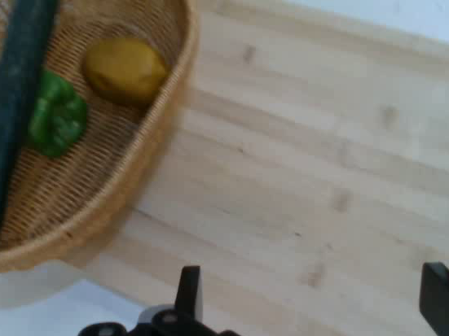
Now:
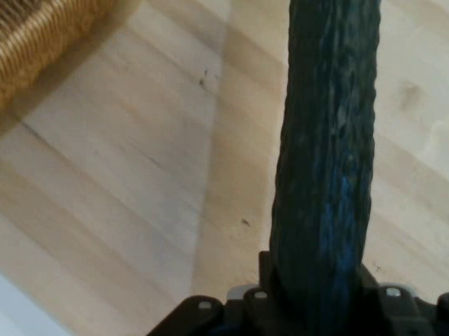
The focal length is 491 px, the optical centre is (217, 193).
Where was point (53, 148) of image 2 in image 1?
[158, 220]
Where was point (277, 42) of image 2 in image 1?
[285, 108]
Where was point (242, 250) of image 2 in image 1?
[299, 253]
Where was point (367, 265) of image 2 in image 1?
[390, 240]
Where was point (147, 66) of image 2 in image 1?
[203, 150]
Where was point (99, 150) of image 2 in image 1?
[187, 213]
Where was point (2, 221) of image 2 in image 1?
[140, 275]
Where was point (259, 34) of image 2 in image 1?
[271, 107]
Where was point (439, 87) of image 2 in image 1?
[408, 104]
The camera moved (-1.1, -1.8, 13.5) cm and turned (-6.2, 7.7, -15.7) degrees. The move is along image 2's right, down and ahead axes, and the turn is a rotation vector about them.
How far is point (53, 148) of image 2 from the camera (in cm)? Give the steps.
Same point in image 1: (158, 220)
Lens distortion: small
Corrected for the turn = (158, 220) rotated by (6.2, -7.7, 15.7) degrees = (92, 141)
Shift in x = 92 - 53 = 39 px
Pixels from centre = 92 - 217 = -125 px
Depth = (focal length * move right - pixels from centre * move ahead) / shift = (491 * (-1.1) - (-125) * 13.5) / 39 = (-540.1 - (-1687.5)) / 39 = 1147.4 / 39 = 29.4 cm
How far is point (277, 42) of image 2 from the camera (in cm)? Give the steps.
Same point in image 1: (285, 108)
Lens distortion: small
Corrected for the turn = (285, 108) rotated by (6.2, -7.7, 15.7) degrees = (248, 67)
Shift in x = 248 - 277 = -29 px
Pixels from centre = 248 - 217 = 31 px
Depth = (focal length * move right - pixels from centre * move ahead) / shift = (491 * (-1.1) - 31 * 13.5) / (-29) = (-540.1 - 418.5) / (-29) = -958.6 / (-29) = 33.1 cm
